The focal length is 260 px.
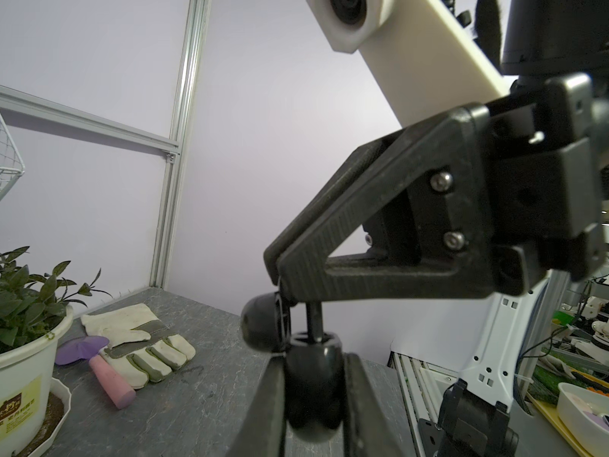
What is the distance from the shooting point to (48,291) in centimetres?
29.5

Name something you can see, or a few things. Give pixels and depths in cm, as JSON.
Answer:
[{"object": "open black charging case", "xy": [314, 387], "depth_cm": 7.9}]

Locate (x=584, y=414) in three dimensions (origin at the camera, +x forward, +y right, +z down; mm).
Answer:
(501, 553, 344)

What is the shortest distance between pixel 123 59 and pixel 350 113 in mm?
537

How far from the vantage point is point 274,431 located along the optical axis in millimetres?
66

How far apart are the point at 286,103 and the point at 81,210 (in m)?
0.539

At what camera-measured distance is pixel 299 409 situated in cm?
7.9

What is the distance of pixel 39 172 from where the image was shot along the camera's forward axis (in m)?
0.469

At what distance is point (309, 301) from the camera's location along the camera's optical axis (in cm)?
8.6

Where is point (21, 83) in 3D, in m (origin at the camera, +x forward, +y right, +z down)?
(0.414, -0.454, -0.218)

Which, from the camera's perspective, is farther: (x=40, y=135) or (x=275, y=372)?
(x=40, y=135)

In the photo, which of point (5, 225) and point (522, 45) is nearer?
point (522, 45)

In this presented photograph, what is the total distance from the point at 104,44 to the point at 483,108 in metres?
0.712

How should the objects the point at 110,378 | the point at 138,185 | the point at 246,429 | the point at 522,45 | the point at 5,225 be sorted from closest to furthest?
1. the point at 246,429
2. the point at 522,45
3. the point at 110,378
4. the point at 5,225
5. the point at 138,185

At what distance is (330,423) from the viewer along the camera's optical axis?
7.9 centimetres

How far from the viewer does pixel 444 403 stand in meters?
0.368

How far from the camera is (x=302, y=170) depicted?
0.714m

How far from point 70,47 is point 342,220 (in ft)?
2.159
